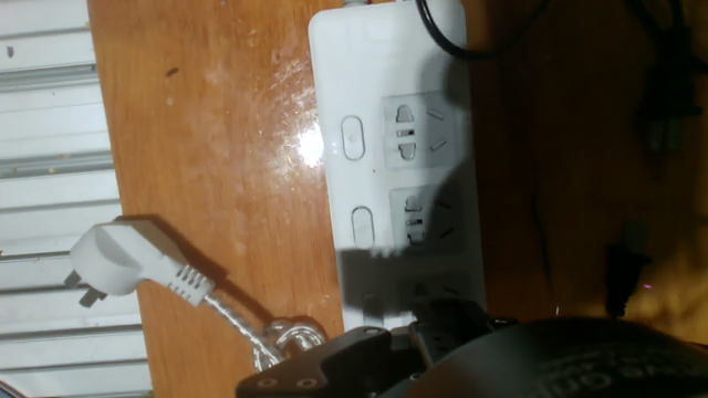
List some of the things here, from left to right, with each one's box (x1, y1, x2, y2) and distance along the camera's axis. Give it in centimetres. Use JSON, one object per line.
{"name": "white power plug", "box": [66, 220, 215, 306], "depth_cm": 23.8}
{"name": "white power strip", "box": [310, 0, 486, 329], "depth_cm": 22.3}
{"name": "black cable", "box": [416, 0, 551, 61], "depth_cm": 21.5}
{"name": "black cable", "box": [532, 181, 554, 298], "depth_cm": 26.2}
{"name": "black power plug", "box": [625, 0, 708, 153], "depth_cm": 23.5}

